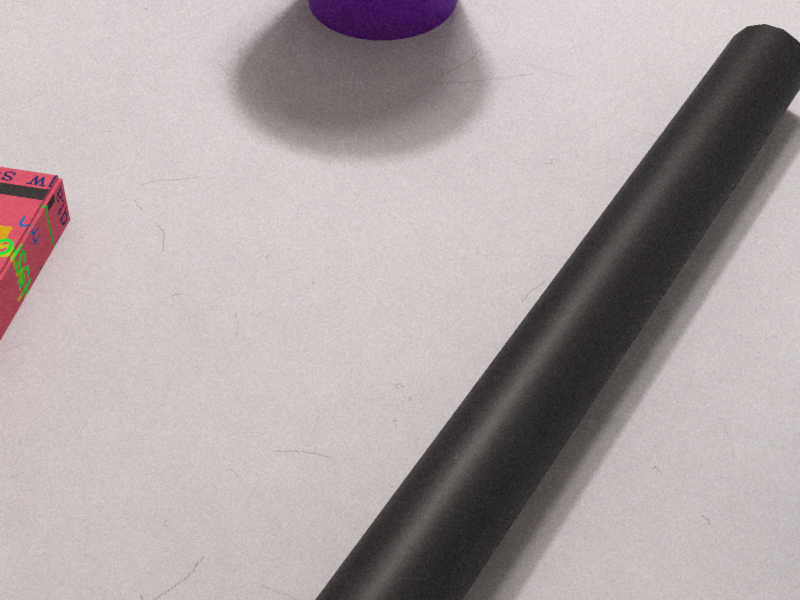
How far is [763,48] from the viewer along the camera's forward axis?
444 mm

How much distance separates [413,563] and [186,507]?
0.067 meters

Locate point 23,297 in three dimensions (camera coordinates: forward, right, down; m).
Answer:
(0.408, -0.098, -0.001)

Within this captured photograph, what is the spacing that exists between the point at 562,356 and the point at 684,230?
60 mm

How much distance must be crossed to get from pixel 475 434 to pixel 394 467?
3.3 centimetres

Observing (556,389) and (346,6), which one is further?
(346,6)

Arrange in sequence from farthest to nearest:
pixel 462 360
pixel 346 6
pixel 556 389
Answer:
pixel 346 6, pixel 462 360, pixel 556 389

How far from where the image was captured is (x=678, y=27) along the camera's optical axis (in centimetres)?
49.6

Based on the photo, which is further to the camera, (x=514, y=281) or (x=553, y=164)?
(x=553, y=164)

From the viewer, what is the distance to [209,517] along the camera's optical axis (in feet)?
1.171

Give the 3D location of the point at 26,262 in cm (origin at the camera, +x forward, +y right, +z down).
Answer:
(40.6, -9.7, -1.0)

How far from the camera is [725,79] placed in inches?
17.08

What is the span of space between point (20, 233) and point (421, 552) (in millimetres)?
149

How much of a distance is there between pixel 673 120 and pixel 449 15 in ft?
0.333

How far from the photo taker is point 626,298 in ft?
1.234

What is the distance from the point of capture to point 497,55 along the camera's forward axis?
19.13 inches

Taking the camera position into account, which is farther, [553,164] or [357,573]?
[553,164]

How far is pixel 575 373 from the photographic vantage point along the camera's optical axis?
0.359 m

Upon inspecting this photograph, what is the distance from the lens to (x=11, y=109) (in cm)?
46.7

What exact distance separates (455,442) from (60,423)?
10.1 cm

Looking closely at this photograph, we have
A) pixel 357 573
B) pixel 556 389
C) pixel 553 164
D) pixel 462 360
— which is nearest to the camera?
pixel 357 573

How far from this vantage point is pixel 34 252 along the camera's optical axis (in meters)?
0.410

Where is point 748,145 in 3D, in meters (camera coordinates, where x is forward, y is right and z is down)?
(0.424, 0.095, -0.042)
